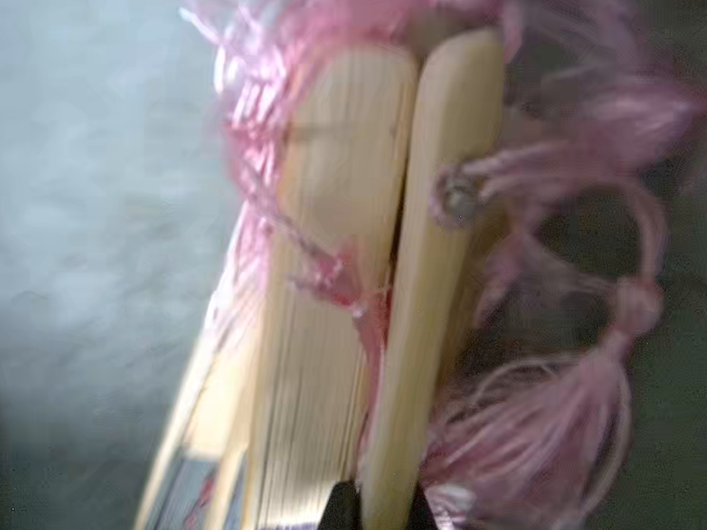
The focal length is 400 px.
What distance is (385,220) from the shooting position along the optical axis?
0.264 ft

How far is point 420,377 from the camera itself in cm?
7.5

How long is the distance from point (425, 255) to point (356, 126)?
0.088 ft

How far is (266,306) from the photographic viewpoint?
8.8 cm

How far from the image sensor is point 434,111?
0.071m

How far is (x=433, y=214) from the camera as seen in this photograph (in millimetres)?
72

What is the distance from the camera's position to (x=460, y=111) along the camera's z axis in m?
0.071

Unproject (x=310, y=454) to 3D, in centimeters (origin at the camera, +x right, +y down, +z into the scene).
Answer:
(-1.0, 4.1, 9.2)

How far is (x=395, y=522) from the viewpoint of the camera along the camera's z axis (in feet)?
0.251

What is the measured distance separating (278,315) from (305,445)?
3.0 centimetres

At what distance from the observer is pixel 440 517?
0.110 meters

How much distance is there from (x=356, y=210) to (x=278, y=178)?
17 millimetres

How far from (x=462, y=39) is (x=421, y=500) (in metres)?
0.086

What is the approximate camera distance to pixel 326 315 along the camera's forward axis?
0.086m

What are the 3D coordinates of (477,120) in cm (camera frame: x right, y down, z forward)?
(2.3, -2.4, 7.1)

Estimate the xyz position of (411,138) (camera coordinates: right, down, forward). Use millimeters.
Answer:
(11, -22, 76)
